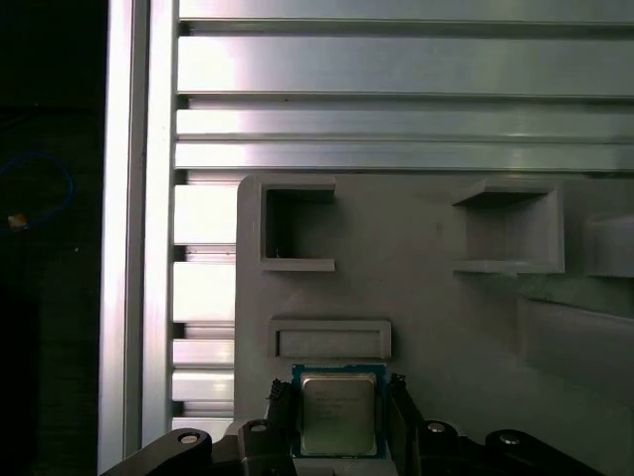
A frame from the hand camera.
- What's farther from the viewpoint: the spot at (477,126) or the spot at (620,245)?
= spot at (477,126)
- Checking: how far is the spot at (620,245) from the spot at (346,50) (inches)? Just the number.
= 6.4
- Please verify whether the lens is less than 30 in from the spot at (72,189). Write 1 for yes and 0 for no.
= 0
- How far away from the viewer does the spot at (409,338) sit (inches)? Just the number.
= 7.7
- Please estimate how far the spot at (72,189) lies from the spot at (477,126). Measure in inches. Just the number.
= 45.0
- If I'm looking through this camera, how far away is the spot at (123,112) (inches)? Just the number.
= 8.1
